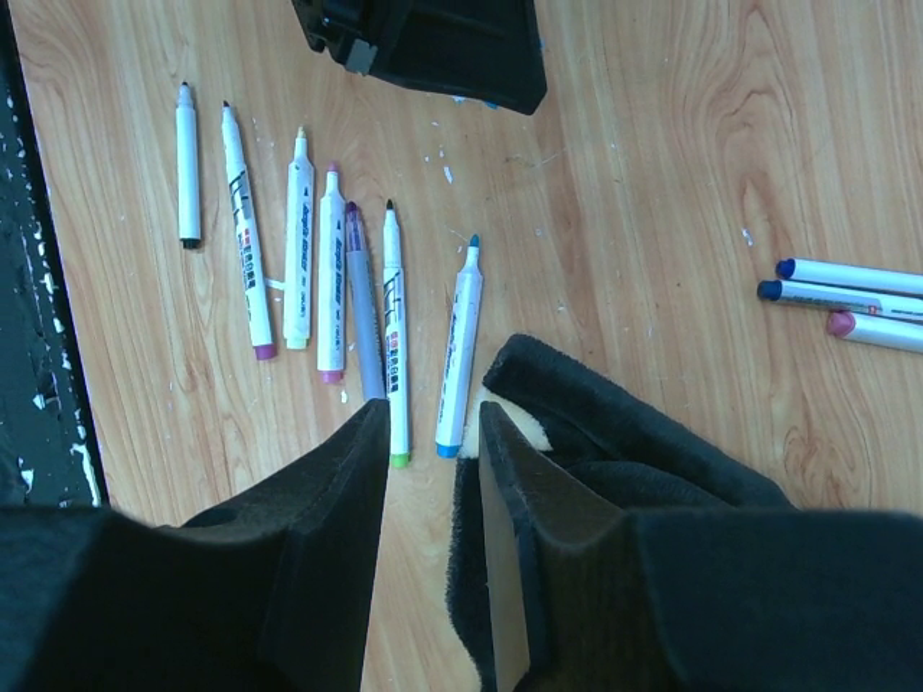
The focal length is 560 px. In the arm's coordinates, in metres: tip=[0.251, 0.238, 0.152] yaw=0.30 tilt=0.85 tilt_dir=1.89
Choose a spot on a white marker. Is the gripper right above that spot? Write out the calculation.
White marker: pixel (463, 327)
Spot straight below the gripper: (450, 377)
Gap right in the image ~ 0.006 m
Gap up in the image ~ 0.024 m
Image right, in the arm's axes = (cos(yaw), sin(yaw)) = (cos(0.30), sin(0.30)) = (0.955, 0.296)
Image up, in the arm's axes = (-sin(yaw), cos(yaw)) = (-0.296, 0.955)
Move = gap right * image right + gap up * image up = 0.006 * (0.955, 0.296) + 0.024 * (-0.296, 0.955) = (-0.001, 0.025) m
Goal = tip + move = (0.251, 0.238) + (-0.001, 0.025) = (0.250, 0.263) m
Length of the move = sqrt((-0.001)**2 + 0.025**2) = 0.025 m
Lined up (within 0.02 m)? 0.025 >= 0.02, so no
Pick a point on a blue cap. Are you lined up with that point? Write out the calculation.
Blue cap: pixel (447, 450)
Spot straight below the gripper: (450, 377)
Gap right in the image ~ -0.002 m
Gap up in the image ~ -0.036 m
Image right, in the arm's axes = (cos(yaw), sin(yaw)) = (cos(0.30), sin(0.30)) = (0.955, 0.296)
Image up, in the arm's axes = (-sin(yaw), cos(yaw)) = (-0.296, 0.955)
Move = gap right * image right + gap up * image up = -0.002 * (0.955, 0.296) + (-0.036) * (-0.296, 0.955) = (0.009, -0.035) m
Goal = tip + move = (0.251, 0.238) + (0.009, -0.035) = (0.260, 0.203) m
Length of the move = sqrt(0.009**2 + (-0.035)**2) = 0.036 m
Lined up (within 0.02 m)? 0.036 >= 0.02, so no
